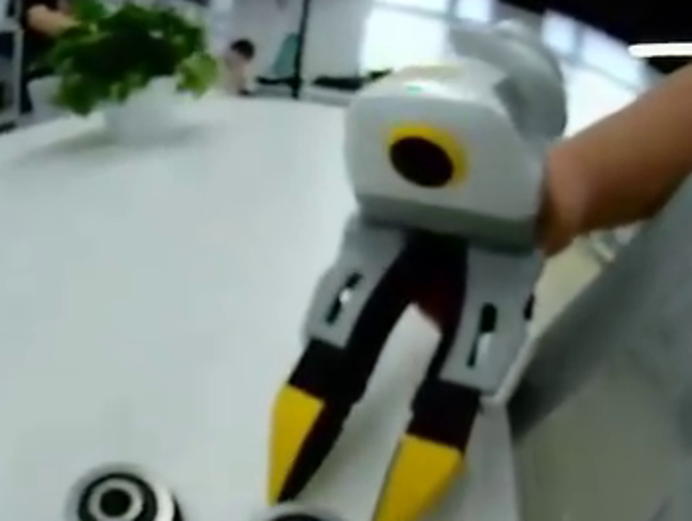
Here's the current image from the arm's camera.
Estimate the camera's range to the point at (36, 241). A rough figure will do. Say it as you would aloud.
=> thirty-one centimetres
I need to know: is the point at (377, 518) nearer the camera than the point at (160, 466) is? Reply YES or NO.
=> YES
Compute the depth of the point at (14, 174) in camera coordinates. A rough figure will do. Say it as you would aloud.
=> fifty centimetres
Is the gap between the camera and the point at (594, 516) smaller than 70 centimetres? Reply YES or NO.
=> NO
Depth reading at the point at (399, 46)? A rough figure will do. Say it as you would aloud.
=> four hundred fifty centimetres
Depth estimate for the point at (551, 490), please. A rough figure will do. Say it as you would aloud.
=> one hundred twenty centimetres
